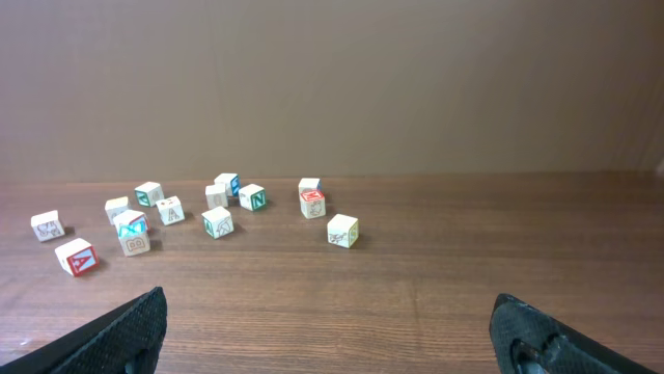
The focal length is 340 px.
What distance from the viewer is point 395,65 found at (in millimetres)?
550

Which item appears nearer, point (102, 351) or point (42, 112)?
point (102, 351)

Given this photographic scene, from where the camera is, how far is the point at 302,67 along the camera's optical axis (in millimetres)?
558

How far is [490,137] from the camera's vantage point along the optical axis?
0.597 metres

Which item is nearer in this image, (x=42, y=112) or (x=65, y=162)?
(x=42, y=112)

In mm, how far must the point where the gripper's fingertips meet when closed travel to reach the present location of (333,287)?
286

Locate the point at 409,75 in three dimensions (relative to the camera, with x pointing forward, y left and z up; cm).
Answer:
(55.6, -13.4, 18.4)

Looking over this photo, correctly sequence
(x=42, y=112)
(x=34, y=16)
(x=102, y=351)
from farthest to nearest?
(x=42, y=112)
(x=34, y=16)
(x=102, y=351)

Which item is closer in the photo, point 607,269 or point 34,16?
point 607,269

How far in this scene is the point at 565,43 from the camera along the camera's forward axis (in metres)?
0.523

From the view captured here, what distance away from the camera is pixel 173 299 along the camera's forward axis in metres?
0.362

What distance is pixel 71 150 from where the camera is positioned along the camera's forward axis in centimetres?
64.4

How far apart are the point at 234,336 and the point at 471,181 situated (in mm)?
465

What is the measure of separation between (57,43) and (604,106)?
0.924 metres

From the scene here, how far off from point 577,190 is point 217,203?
58.6 centimetres

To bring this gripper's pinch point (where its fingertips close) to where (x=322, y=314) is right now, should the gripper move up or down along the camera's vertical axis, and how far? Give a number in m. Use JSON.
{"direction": "down", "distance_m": 0.092}

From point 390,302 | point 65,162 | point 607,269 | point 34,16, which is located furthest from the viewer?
point 65,162

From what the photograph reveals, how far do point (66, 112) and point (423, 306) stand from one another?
0.686 meters

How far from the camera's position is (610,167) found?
609 mm

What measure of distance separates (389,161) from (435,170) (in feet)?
0.289

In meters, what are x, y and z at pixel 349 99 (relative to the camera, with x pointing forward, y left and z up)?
(0.578, -0.035, 0.150)

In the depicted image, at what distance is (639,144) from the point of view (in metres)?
0.587

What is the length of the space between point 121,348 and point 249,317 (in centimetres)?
28.0

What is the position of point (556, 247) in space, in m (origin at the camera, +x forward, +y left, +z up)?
(0.414, -0.283, -0.076)

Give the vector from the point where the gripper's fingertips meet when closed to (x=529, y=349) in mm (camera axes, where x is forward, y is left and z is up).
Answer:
(-18, -47, -3)

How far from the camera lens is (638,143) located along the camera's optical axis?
587 mm

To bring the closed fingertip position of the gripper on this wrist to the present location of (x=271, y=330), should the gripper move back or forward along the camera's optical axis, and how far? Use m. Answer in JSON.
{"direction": "forward", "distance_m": 0.225}
